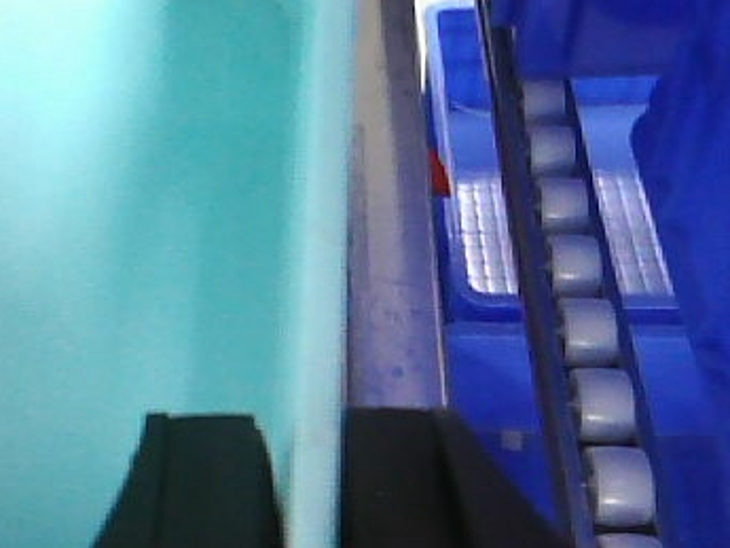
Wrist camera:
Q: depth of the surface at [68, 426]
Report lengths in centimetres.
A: 22 cm
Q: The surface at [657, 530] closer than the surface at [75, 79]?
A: no
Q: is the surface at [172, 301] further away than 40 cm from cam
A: no
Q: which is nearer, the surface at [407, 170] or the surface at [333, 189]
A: the surface at [333, 189]
